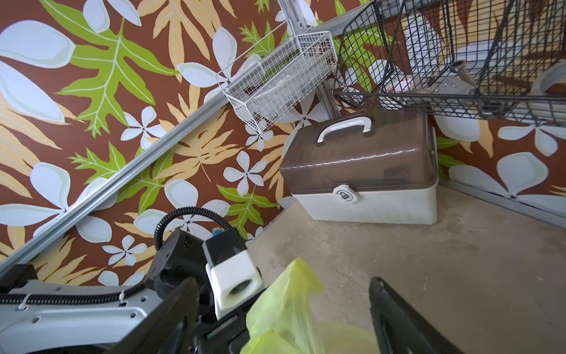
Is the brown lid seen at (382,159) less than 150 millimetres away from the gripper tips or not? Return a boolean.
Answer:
False
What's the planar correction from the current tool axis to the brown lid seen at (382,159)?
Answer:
Right by 178 millimetres, down by 45 millimetres
